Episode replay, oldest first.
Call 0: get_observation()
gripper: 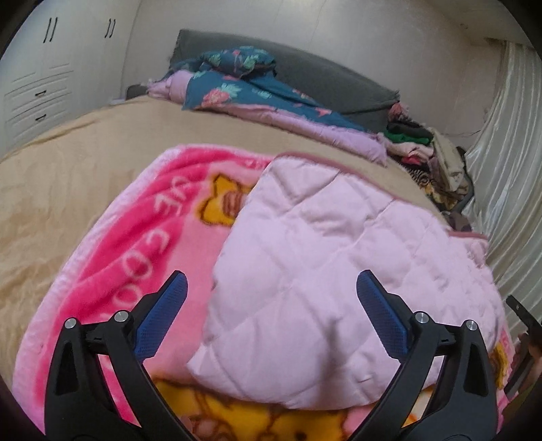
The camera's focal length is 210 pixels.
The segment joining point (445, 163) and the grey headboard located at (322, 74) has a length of 130.7 cm.
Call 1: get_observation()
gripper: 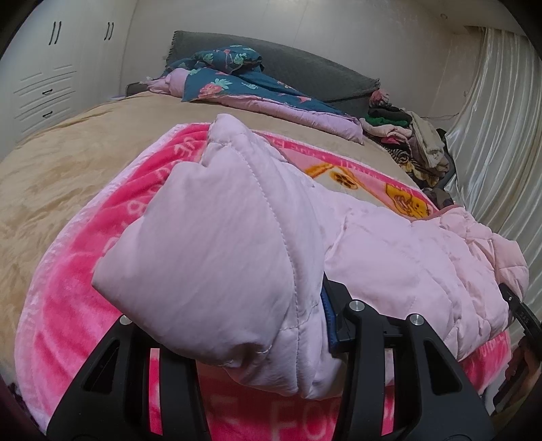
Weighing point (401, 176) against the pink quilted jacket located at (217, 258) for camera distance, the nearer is the pink quilted jacket located at (217, 258).
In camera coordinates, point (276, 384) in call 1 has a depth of 6.5 cm.
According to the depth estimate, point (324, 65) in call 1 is 163.3 cm from the camera.
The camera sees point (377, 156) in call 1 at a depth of 112.8 cm.
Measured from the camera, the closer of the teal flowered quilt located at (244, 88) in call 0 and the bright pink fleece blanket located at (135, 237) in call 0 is the bright pink fleece blanket.
